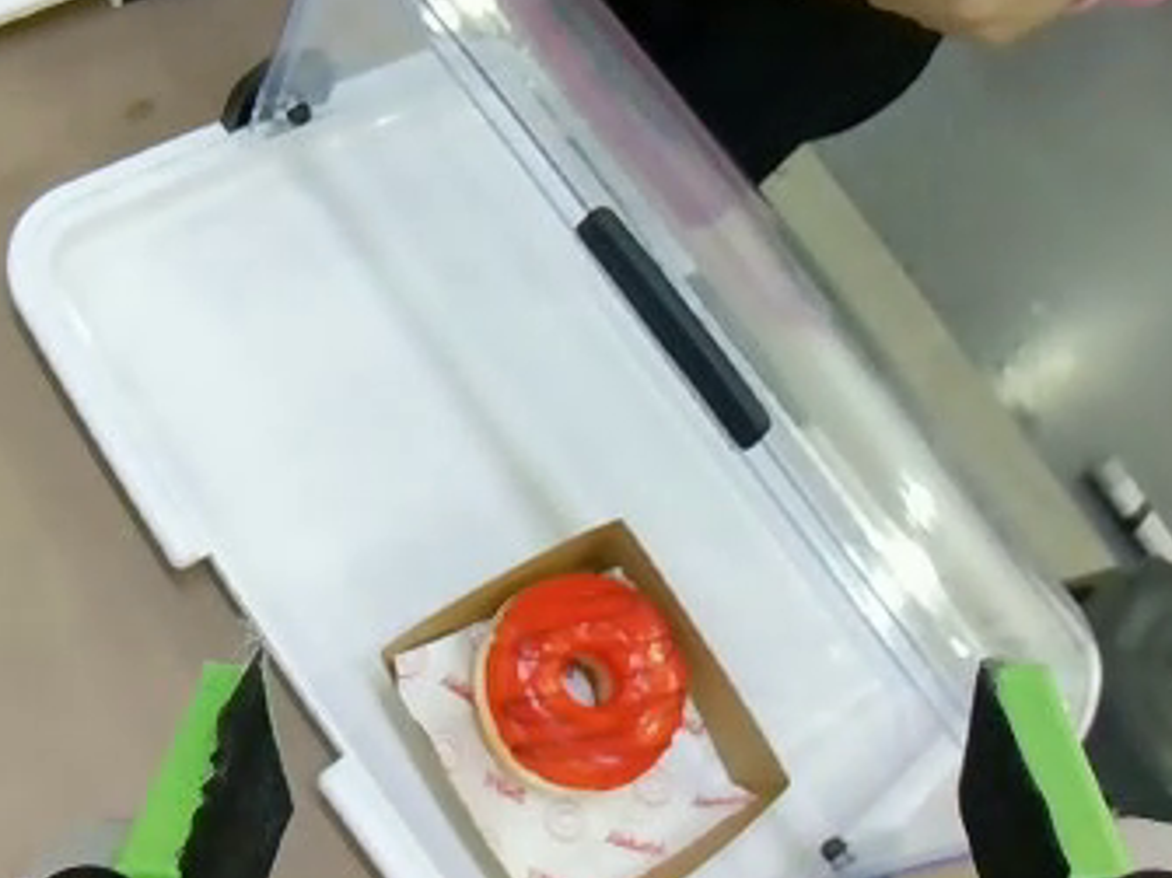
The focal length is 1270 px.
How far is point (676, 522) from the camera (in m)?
0.604
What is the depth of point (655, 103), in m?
0.477
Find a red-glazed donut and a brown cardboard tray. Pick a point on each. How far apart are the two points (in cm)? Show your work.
Red-glazed donut: pixel (582, 620), depth ≈ 52.4 cm
Brown cardboard tray: pixel (599, 550), depth ≈ 55.2 cm
Difference across the image ≈ 2.6 cm
Depth difference = 55.2 - 52.4 = 2.8 cm
Distance = √(difference across the image² + depth difference²) = √(2.6² + 2.8²) = 3.8 cm
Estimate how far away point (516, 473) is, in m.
0.582
